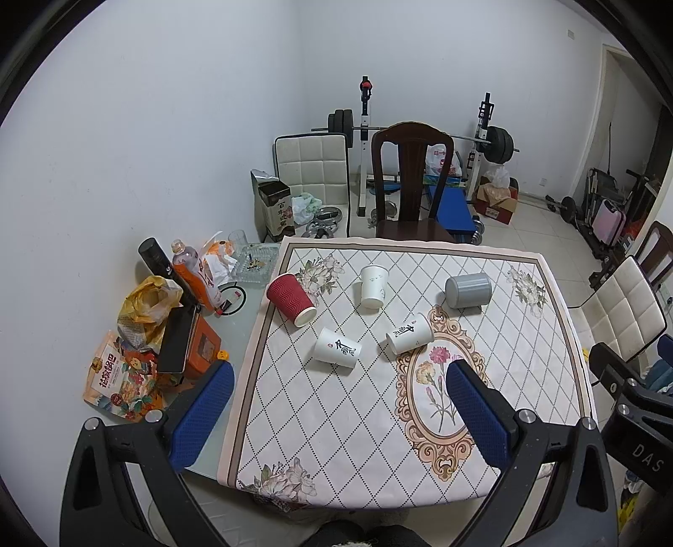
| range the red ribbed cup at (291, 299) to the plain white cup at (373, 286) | 18.6 centimeters |
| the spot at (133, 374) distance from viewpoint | 39.1 centimeters |
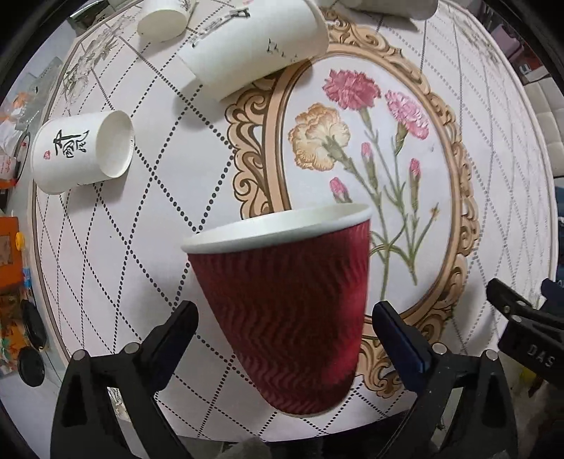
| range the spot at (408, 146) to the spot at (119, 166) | 22.4 centimeters |
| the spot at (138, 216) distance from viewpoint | 13.9 centimeters |
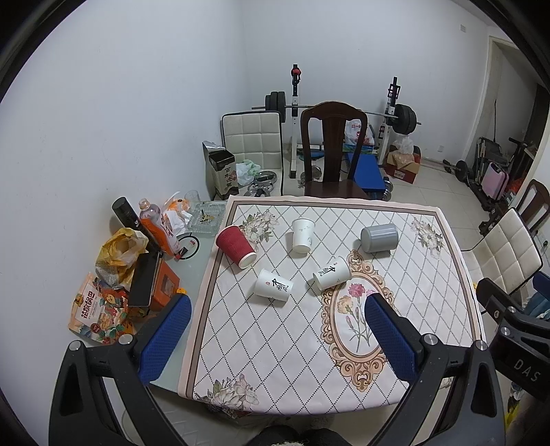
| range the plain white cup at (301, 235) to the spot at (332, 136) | 84.4 centimeters |
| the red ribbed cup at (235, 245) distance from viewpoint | 56.9 centimeters |
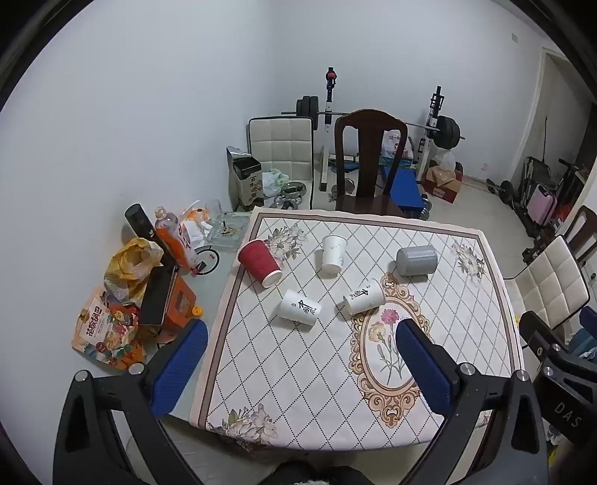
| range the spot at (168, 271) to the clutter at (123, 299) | 14.6 centimeters |
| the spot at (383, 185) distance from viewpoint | 168.4 centimeters |
